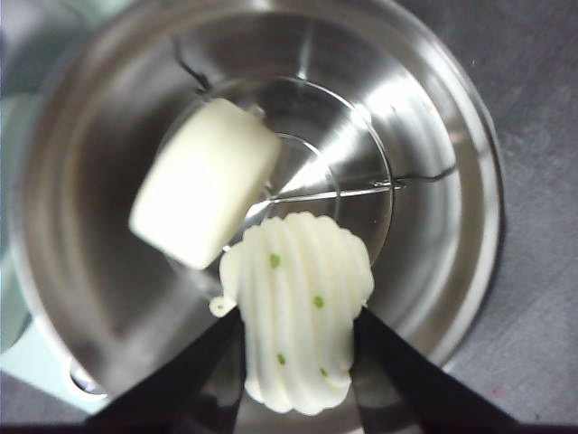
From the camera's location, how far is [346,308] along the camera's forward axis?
0.107 meters

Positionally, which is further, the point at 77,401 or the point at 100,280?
the point at 77,401

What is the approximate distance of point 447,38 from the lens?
0.245 meters

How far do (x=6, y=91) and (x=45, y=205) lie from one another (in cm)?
4.5

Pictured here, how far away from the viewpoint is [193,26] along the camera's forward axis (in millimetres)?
138

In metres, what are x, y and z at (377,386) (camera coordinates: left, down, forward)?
(-0.017, 0.036, 0.087)

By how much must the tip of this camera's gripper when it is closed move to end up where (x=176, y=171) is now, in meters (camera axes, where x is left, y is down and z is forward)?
(0.042, -0.045, 0.015)

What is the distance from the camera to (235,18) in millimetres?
138

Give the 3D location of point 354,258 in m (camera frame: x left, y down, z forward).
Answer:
(-0.017, 0.012, 0.116)

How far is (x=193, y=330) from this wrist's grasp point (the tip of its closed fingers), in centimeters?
7.2

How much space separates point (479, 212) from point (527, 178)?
149mm

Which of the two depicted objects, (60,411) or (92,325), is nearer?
(92,325)

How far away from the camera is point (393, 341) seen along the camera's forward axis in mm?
93

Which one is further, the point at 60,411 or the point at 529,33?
the point at 60,411

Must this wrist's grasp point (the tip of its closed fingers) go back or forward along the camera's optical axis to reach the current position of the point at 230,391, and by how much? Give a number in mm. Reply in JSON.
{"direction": "back", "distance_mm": 25}

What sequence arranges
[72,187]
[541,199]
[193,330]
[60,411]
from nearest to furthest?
[72,187] → [193,330] → [541,199] → [60,411]

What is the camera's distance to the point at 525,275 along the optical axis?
268mm

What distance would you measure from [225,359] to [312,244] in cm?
3.8

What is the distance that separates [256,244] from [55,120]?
0.244 feet

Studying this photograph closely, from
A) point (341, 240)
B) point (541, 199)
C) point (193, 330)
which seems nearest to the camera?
point (341, 240)

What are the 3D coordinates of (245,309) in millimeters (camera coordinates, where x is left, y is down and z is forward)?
(13, 25, 107)

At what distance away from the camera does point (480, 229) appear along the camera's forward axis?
13.6cm

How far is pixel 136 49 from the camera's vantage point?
0.132 metres

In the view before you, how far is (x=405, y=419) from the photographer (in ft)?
0.239

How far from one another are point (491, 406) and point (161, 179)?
11.3cm

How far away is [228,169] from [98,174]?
48 millimetres

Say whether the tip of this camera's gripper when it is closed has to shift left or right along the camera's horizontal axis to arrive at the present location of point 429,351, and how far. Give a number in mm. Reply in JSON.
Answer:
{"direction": "right", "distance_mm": 46}
